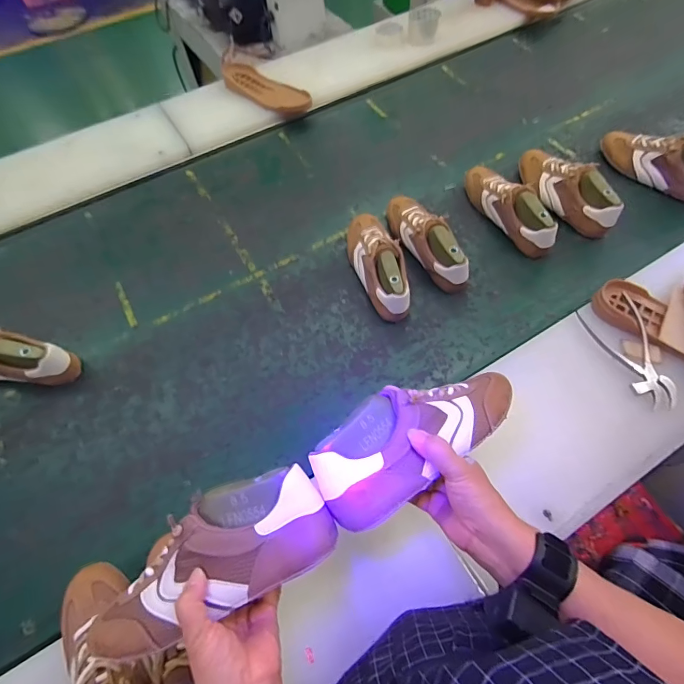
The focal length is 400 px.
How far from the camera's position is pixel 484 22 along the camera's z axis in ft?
4.146

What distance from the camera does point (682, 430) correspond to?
0.586 m

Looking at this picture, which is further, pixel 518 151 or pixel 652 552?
pixel 518 151

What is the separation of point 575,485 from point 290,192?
0.833 m

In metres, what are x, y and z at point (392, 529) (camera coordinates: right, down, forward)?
(0.067, 0.248, 0.530)

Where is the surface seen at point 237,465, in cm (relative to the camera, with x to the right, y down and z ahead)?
(-16.8, 19.9, 64.9)

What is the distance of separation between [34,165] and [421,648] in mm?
1237

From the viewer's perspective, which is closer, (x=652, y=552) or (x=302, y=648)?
(x=302, y=648)

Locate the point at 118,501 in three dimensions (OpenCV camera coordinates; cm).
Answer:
(-34.8, 24.8, 62.7)

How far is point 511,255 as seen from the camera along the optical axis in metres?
0.849

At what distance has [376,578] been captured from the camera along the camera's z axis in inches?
20.39

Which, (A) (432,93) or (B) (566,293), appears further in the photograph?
(A) (432,93)

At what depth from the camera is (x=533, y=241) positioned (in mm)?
803

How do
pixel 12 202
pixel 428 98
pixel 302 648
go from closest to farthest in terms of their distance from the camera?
pixel 302 648 < pixel 12 202 < pixel 428 98

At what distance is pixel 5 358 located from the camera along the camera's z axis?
678 mm

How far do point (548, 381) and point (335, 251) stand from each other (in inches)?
19.32

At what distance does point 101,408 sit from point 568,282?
0.918m

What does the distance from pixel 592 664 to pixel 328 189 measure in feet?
3.109

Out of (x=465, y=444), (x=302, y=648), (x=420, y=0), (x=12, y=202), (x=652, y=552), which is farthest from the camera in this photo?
(x=420, y=0)

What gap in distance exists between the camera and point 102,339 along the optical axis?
780 mm

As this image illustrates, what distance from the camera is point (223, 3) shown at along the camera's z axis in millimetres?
1212

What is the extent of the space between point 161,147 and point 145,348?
0.576 metres

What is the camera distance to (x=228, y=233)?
904 millimetres
